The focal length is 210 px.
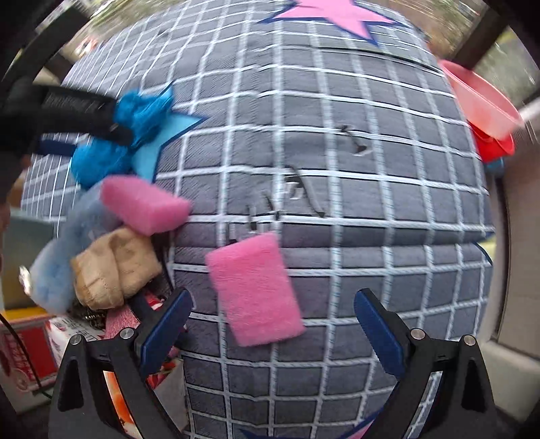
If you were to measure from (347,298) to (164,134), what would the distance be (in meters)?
0.220

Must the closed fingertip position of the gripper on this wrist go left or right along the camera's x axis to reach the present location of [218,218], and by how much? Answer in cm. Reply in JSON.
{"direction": "left", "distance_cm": 4.2}

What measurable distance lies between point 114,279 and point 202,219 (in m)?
0.082

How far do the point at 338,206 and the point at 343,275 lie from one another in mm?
51

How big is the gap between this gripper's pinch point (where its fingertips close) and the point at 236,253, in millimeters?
36

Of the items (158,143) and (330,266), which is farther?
(158,143)

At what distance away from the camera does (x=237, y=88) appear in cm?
16.7

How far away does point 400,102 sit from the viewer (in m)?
0.153

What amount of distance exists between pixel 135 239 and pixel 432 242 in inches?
9.38

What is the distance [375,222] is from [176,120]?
204mm

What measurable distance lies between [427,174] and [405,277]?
0.312ft

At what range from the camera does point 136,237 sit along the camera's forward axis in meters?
0.131

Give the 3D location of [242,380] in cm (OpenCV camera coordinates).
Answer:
(-2.5, 12.7, 14.4)

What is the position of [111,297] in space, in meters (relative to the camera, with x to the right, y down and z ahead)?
(-0.111, 0.046, 0.107)

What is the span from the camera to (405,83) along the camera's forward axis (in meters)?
0.153

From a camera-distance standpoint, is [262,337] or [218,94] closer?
[262,337]

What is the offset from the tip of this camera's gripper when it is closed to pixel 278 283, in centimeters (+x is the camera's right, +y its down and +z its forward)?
(0.3, 0.0, 1.1)

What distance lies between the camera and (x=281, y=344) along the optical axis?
0.476 ft

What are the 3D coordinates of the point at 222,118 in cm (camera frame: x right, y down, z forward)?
(-4.5, -10.3, 16.5)

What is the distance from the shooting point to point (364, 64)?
16.0 cm

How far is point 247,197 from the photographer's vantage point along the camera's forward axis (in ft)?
0.511

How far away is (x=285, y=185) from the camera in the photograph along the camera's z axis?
154mm

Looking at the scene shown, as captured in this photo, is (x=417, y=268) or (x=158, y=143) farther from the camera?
(x=158, y=143)

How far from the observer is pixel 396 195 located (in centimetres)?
14.6

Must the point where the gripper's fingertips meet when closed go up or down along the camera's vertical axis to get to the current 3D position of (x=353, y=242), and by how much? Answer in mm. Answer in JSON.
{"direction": "up", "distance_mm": 28}
